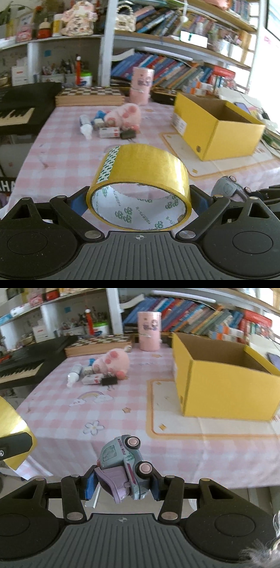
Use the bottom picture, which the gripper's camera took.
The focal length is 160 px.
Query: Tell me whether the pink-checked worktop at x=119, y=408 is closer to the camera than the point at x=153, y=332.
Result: Yes
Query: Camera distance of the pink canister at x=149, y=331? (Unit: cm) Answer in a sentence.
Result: The camera depth at the pink canister at x=149, y=331 is 52.7cm.
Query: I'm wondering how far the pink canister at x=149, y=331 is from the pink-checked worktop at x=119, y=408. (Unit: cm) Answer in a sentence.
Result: Between the pink-checked worktop at x=119, y=408 and the pink canister at x=149, y=331, the distance is 38.5cm.
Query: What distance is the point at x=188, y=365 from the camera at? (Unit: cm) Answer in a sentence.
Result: The point at x=188, y=365 is at a depth of 24.4cm.
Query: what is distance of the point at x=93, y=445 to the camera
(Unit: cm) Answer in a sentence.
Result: Measured from the camera, the point at x=93, y=445 is 28.1cm away.
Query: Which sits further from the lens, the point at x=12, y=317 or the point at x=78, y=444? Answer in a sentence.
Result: Between the point at x=78, y=444 and the point at x=12, y=317, the more distant from the lens is the point at x=12, y=317.
